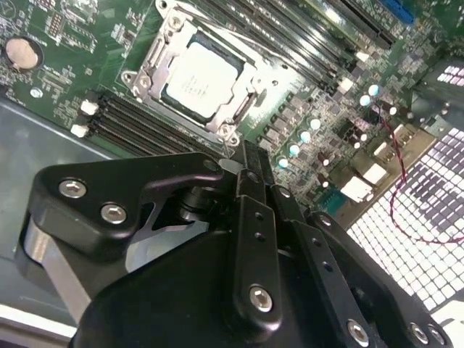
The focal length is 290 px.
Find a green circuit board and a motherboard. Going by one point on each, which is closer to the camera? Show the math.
Green circuit board: pixel (90, 40), depth ≈ 20.0 cm
Motherboard: pixel (305, 79), depth ≈ 22.1 cm
Depths: 20.0 < 22.1
Closer: green circuit board
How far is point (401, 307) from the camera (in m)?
0.08
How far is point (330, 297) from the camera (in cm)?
7.1
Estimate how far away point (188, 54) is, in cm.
20.0
